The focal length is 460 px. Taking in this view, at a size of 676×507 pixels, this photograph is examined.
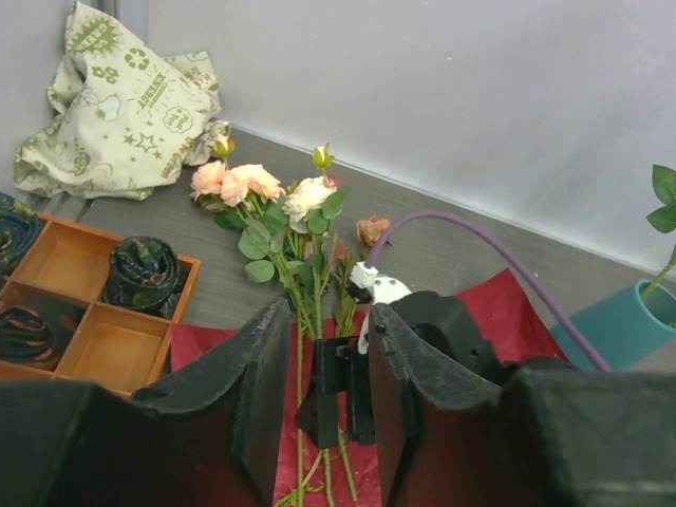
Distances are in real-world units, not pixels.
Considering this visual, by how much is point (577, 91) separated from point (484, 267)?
30.4cm

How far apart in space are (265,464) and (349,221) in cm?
64.3

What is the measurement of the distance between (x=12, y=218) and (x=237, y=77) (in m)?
0.39

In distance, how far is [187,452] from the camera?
52 millimetres

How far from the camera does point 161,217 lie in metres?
0.62

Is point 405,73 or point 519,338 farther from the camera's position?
point 405,73

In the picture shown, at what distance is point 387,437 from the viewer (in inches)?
3.71

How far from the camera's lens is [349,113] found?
2.464 ft

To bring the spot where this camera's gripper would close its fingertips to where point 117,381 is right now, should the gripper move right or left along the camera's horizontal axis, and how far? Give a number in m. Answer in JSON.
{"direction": "left", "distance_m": 0.230}

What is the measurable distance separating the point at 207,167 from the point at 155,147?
7.0 centimetres

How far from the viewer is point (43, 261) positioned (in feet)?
1.69

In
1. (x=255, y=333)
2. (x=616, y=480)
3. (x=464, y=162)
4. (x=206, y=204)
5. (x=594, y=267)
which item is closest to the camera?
(x=616, y=480)

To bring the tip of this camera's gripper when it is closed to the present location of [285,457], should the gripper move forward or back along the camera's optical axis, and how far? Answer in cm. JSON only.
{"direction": "forward", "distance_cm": 34.3}

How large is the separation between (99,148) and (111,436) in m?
0.61

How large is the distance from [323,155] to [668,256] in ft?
2.48

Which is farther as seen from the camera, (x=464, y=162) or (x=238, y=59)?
(x=464, y=162)

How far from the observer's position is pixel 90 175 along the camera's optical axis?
0.56 meters

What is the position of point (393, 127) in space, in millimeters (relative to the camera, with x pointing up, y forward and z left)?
(210, 761, -92)

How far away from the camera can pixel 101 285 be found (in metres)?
0.49

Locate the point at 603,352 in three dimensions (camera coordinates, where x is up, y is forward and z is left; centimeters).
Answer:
(-12.0, 55.1, -32.2)

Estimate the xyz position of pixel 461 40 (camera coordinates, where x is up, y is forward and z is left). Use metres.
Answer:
(0.300, 0.643, -0.173)

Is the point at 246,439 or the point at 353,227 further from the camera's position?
the point at 353,227

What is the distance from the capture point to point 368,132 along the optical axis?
77.6 cm

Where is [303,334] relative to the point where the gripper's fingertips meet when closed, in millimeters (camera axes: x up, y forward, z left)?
(-83, 429, 40)

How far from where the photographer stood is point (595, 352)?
21.80 inches

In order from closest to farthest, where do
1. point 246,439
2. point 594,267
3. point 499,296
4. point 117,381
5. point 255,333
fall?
point 246,439, point 255,333, point 117,381, point 499,296, point 594,267

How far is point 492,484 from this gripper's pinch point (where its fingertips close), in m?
0.11
